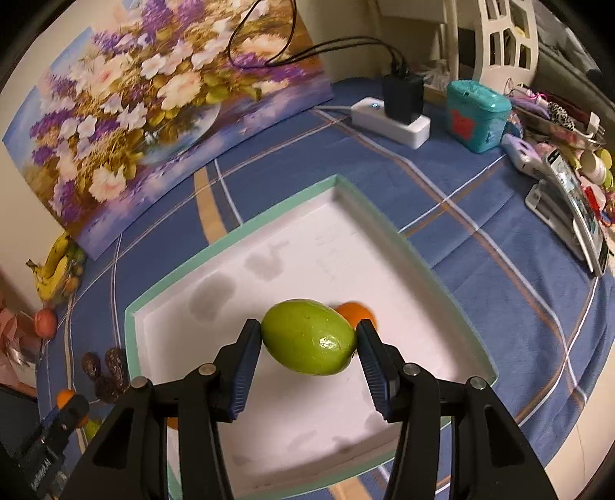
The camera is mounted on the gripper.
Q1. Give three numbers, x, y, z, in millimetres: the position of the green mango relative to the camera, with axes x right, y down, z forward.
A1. [1, 32, 102]

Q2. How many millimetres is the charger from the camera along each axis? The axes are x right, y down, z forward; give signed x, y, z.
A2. [117, -192, 234]

